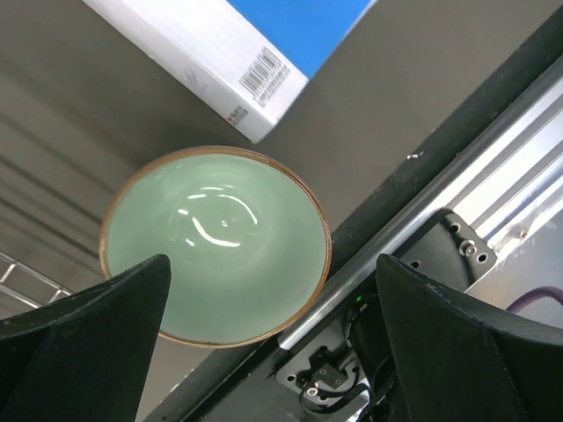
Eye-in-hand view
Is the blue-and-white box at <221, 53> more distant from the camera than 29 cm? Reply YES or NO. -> NO.
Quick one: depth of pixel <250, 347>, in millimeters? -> ~306 mm.
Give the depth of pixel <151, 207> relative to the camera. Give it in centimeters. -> ~19.3 cm.
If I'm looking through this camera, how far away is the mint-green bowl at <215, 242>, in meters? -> ~0.229 m.
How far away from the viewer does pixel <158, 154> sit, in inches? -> ~8.6 in.
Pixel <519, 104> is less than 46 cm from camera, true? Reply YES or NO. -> YES.
